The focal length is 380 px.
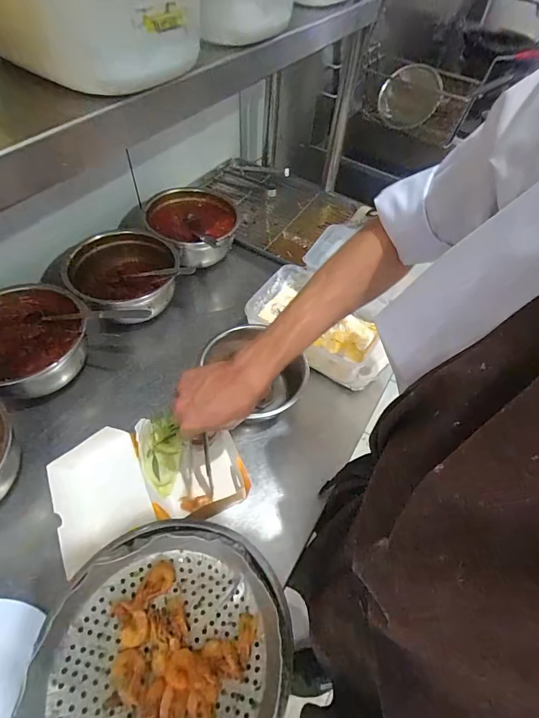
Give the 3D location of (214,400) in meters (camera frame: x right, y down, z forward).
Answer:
(-0.061, 0.046, 0.440)

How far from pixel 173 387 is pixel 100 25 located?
0.50 m

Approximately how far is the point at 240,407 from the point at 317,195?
2.575ft

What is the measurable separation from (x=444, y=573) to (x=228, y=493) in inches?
16.45

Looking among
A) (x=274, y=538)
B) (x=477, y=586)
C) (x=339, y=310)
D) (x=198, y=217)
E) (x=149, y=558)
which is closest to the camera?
(x=477, y=586)

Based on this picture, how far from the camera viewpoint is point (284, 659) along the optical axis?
40.2 cm

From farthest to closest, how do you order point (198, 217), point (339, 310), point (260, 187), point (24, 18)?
point (260, 187), point (198, 217), point (339, 310), point (24, 18)

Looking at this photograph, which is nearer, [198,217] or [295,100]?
[198,217]

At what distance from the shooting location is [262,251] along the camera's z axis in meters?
0.89

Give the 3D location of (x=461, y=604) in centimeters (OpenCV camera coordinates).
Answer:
(10.1, 12.8, 19.7)

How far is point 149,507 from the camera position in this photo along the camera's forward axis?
0.54 metres

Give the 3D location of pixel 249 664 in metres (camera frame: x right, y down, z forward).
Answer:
(-0.019, 0.330, 0.428)

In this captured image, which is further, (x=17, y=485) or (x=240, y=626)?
(x=17, y=485)

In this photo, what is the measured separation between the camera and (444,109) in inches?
44.93

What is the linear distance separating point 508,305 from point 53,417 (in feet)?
2.11

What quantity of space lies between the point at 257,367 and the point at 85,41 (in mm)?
325

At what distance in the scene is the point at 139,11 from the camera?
1.033ft

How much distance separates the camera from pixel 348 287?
42.9cm

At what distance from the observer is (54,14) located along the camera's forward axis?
0.30 m

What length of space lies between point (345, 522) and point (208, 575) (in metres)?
0.18

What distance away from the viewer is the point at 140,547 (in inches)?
18.17

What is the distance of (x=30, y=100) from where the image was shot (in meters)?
0.38

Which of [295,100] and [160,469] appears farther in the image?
[295,100]
